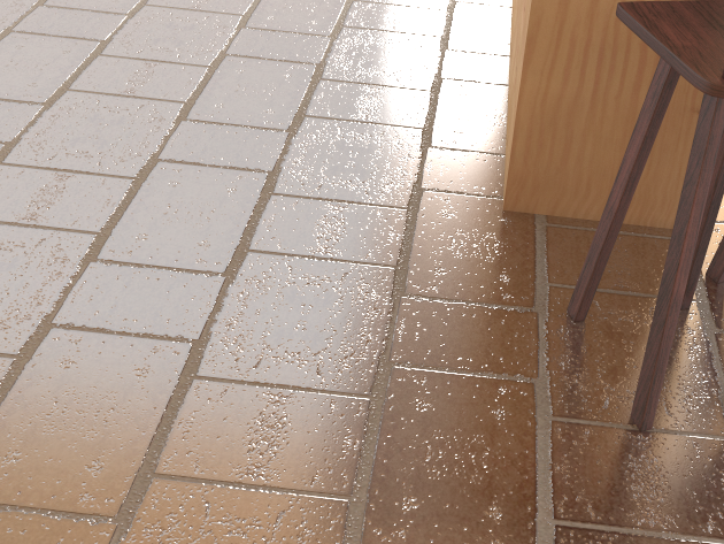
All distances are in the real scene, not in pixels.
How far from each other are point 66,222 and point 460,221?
1105mm

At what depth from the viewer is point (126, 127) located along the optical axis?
3.35m

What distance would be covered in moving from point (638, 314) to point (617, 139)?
0.53 metres

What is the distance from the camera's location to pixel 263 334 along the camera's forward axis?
253 cm

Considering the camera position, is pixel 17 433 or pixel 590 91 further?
pixel 590 91

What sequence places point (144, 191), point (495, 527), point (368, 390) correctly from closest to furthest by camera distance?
point (495, 527)
point (368, 390)
point (144, 191)

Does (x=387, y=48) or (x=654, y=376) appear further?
(x=387, y=48)

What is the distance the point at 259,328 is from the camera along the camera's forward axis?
2.54 m

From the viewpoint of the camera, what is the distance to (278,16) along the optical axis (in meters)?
4.18

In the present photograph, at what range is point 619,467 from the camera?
7.22 ft

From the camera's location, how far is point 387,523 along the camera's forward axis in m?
2.06

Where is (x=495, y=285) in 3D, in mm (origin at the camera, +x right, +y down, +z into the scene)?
(359, 37, 2722)

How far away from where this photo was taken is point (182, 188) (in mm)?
3057

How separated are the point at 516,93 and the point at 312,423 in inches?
48.2

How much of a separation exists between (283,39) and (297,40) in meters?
0.05

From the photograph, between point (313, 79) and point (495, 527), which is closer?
point (495, 527)

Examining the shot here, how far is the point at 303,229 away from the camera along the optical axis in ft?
9.53

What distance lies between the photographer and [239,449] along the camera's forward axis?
2216 mm

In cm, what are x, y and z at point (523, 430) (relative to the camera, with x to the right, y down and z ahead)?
(36, 35, 228)

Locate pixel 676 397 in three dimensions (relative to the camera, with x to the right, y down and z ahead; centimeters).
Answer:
(74, 30, 239)

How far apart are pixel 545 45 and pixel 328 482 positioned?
4.32 ft

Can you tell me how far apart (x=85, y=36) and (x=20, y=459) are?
7.17 feet

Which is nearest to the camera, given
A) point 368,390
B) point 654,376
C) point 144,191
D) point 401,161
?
point 654,376
